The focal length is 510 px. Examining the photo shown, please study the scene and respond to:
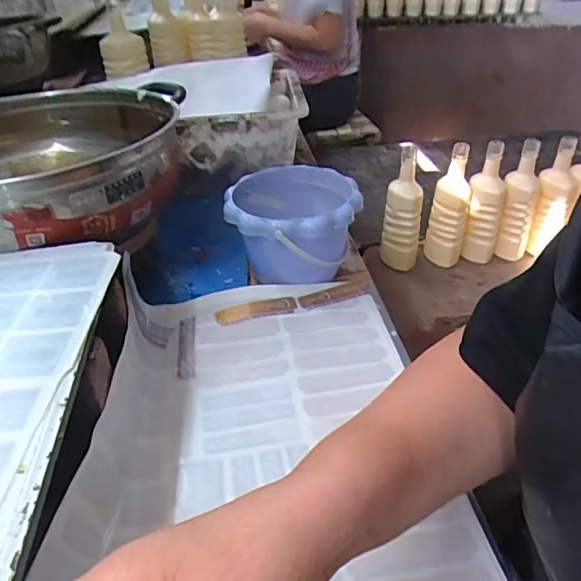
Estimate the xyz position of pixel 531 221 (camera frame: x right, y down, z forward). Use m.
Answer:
(0.526, -0.150, 1.112)

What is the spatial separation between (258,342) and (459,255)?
2.404 ft

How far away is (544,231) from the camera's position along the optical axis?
112.3 cm

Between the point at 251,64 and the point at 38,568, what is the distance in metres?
1.023

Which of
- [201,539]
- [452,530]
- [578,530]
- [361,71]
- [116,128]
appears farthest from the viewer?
[361,71]

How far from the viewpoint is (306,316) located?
1.905 feet

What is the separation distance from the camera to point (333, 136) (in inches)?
94.29

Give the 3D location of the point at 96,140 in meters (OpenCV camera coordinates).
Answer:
(-0.271, -0.210, 0.712)

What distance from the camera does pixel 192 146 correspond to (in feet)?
2.659

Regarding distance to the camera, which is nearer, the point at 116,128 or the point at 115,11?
the point at 116,128

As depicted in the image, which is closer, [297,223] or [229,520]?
[229,520]

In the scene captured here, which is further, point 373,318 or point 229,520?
point 373,318

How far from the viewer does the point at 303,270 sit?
23.64 inches

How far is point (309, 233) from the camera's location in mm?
542

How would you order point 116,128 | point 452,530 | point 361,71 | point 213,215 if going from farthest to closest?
point 361,71 → point 213,215 → point 116,128 → point 452,530

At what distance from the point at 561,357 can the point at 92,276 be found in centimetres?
35.4

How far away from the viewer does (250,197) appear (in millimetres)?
633

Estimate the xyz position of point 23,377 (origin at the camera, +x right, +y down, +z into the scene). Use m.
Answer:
(-0.179, 0.058, 0.342)

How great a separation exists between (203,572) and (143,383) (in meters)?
0.320

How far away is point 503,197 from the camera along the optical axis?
1.091 meters

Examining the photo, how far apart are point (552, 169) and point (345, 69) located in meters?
1.729

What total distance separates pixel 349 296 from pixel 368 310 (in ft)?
0.101

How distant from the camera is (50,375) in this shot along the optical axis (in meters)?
0.341
